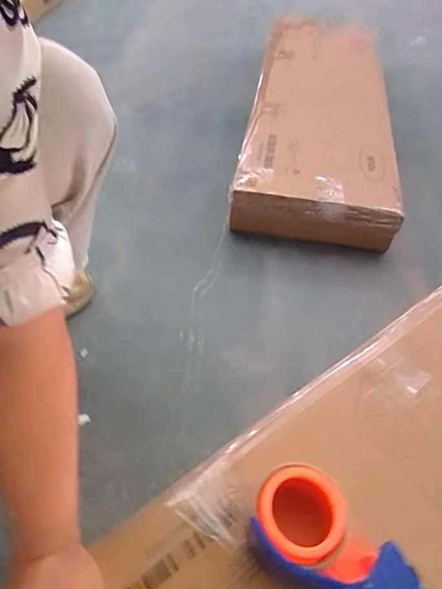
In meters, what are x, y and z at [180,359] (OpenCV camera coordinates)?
(-0.061, 0.099, 0.629)

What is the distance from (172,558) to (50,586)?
107 mm

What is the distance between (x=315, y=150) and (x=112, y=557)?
0.79 m

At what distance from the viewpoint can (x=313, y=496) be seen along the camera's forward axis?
1.356ft

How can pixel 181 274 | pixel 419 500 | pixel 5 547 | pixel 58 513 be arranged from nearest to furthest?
1. pixel 58 513
2. pixel 419 500
3. pixel 5 547
4. pixel 181 274

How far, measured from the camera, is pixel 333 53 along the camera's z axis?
3.869 feet

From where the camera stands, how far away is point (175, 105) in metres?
2.30

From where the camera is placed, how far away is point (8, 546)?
0.47 m

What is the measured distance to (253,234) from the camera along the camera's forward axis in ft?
2.71

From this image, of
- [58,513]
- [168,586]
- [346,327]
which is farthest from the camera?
[346,327]

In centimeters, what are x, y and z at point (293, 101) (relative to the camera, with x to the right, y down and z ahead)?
(18.5, -49.8, 106.5)

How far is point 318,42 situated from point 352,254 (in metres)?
0.75

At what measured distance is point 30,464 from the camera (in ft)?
1.02

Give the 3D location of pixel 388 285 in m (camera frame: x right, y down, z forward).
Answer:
(0.302, -0.017, 0.749)

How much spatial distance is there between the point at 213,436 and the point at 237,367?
4.64 inches

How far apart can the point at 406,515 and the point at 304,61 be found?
1.16 meters

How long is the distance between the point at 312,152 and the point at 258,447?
0.64m

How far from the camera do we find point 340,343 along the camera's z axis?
656mm

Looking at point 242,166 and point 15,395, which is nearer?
point 15,395

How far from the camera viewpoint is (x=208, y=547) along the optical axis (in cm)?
38.7

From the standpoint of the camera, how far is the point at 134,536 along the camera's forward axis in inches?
15.49

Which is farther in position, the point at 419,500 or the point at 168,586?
the point at 419,500
